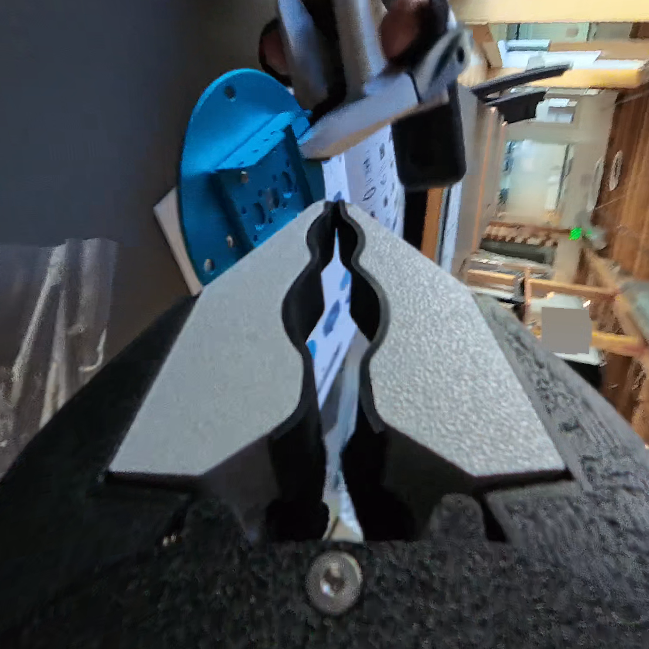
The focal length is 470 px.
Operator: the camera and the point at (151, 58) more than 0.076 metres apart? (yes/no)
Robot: yes
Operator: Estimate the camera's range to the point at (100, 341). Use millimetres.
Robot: 194
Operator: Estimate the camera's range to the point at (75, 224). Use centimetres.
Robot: 17.0
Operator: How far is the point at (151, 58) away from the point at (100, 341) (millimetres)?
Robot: 116
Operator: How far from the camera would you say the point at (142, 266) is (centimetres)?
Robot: 20.5
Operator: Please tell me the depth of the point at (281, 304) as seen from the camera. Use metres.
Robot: 0.094
